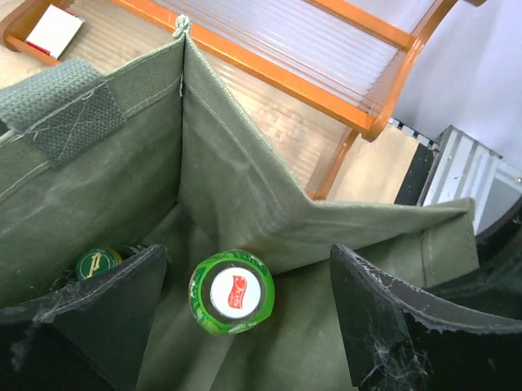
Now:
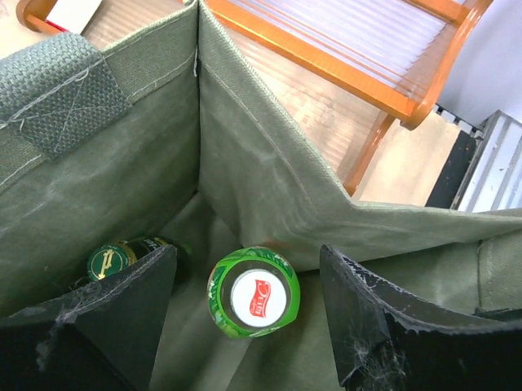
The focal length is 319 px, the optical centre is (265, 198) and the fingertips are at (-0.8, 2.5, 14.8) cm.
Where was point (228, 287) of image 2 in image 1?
[208, 285]
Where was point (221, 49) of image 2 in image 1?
[203, 74]
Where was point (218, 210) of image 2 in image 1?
[197, 219]
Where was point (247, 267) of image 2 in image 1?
[225, 266]
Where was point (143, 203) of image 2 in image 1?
[128, 211]
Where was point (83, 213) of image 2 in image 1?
[75, 218]
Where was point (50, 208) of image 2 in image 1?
[47, 212]
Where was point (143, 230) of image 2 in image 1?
[126, 238]
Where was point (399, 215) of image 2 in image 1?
[350, 211]
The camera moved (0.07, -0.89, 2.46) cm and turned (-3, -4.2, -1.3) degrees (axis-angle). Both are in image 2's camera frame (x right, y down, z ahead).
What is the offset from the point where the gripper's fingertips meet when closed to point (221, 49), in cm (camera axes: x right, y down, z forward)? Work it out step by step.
Same point in image 1: (203, 74)
Lens distortion: small
With the camera's turn undone = (203, 74) rotated by (3, 4.2, 1.3) degrees = (229, 55)
Disparity in x = 229 - 221 = 8 px, too small to triangulate
Depth ~ 13.0 cm
Right of the camera = (x - centre x) * depth / focal length = (221 - 265) * 13.0 / 319 = -1.8 cm
Down from the camera = (y - centre y) * depth / focal length = (49 - 198) * 13.0 / 319 = -6.1 cm
Offset = (right, down, depth) - fingertips = (-1.8, -6.1, 13.0) - (-0.8, 2.5, 14.8) = (-1.0, -8.6, -1.8) cm
Between the fingers? no
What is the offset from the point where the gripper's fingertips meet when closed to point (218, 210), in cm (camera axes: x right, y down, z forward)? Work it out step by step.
Same point in image 1: (197, 219)
Lens distortion: small
With the camera's turn undone = (197, 219) rotated by (3, 4.2, 1.3) degrees = (221, 201)
Disparity in y = 201 - 210 = -9 px, too small to triangulate
Depth ~ 34.8 cm
Right of the camera = (x - centre x) * depth / focal length = (218 - 265) * 34.8 / 319 = -5.1 cm
Down from the camera = (y - centre y) * depth / focal length = (210 - 198) * 34.8 / 319 = 1.3 cm
Offset = (right, down, depth) - fingertips = (-5.1, 1.3, 34.8) - (-0.8, 2.5, 14.8) = (-4.3, -1.2, 20.0) cm
Between the fingers? no
